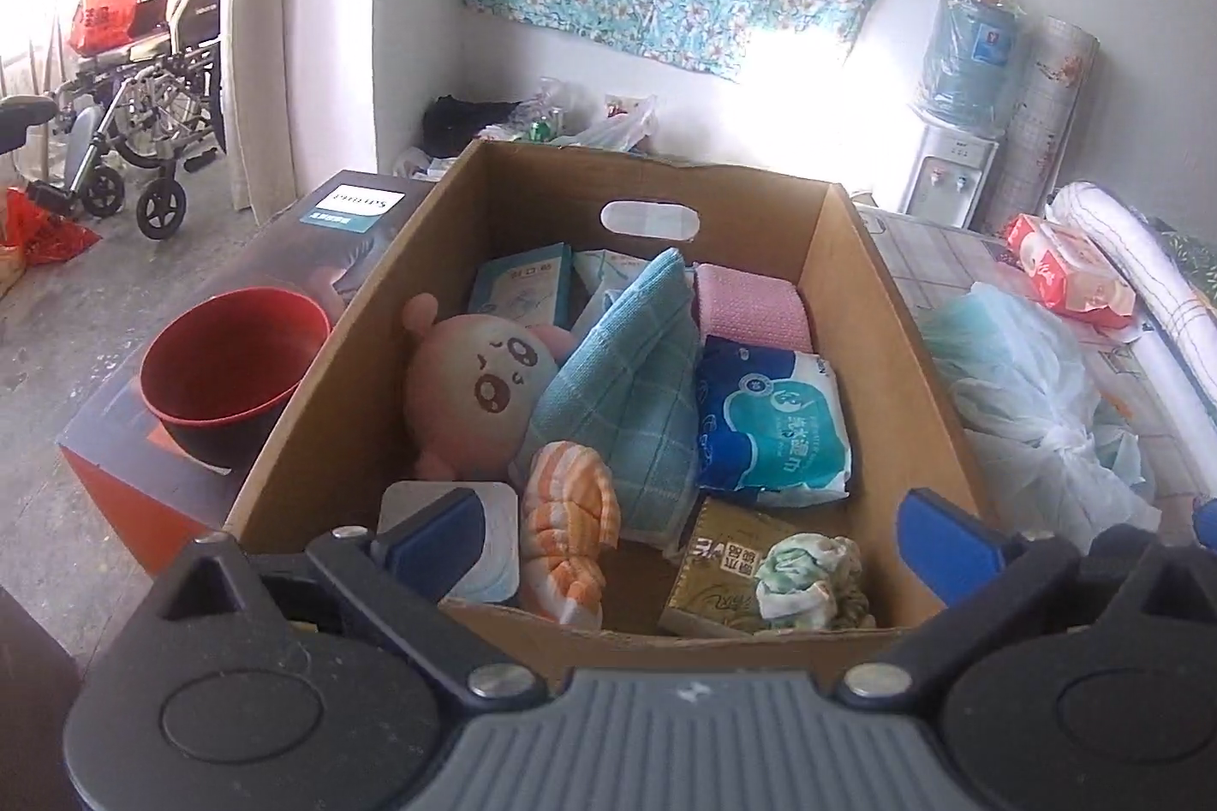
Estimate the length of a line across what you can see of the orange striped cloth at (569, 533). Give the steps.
Real span: about 4.5 cm
Opposite edges: (520, 531), (620, 536)
Span in the image = sqrt((620 - 520)^2 + (536 - 531)^2) = 100 px
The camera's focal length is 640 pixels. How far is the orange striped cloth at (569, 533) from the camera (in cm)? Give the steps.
Depth = focal length * real span / span in the image = 640 * 4.5 / 100 = 28.8 cm
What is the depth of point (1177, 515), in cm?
40.8
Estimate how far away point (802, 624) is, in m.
0.251
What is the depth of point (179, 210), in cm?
132.6
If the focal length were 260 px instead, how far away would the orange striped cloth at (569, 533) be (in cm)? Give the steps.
Depth = focal length * real span / span in the image = 260 * 4.5 / 100 = 11.7 cm
